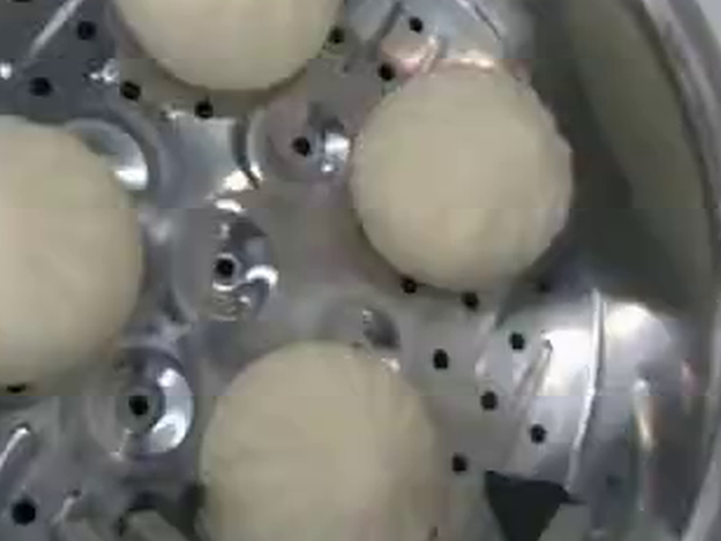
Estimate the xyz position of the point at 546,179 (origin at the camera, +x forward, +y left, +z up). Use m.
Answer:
(0.238, -0.056, 0.027)

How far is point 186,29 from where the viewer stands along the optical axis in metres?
0.226

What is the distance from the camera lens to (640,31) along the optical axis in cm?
23.8

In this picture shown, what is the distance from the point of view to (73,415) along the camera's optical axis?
8.54 inches

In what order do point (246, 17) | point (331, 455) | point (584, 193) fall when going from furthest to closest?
point (584, 193) > point (246, 17) > point (331, 455)

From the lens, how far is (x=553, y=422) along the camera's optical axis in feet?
0.878

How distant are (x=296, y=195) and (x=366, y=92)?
0.156 feet

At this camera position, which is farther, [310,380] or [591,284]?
[591,284]

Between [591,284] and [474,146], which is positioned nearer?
[474,146]

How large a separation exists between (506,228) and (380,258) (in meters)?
0.046

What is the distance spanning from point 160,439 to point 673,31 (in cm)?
19.3

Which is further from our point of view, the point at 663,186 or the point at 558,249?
the point at 558,249

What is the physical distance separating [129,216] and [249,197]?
54 mm

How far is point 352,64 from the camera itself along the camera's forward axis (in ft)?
0.905

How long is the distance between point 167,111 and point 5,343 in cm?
10.3

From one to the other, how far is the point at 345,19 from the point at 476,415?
5.77 inches

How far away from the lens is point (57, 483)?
0.692 feet

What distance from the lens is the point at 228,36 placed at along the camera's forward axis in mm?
229

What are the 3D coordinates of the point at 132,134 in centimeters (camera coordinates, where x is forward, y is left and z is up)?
(24.5, 7.4, 4.3)

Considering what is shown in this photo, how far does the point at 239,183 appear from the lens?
0.253m

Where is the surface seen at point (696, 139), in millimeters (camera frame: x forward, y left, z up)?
(234, -99, 38)

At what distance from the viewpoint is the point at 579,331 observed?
0.908 feet

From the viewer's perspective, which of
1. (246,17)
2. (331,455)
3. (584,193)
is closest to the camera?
(331,455)
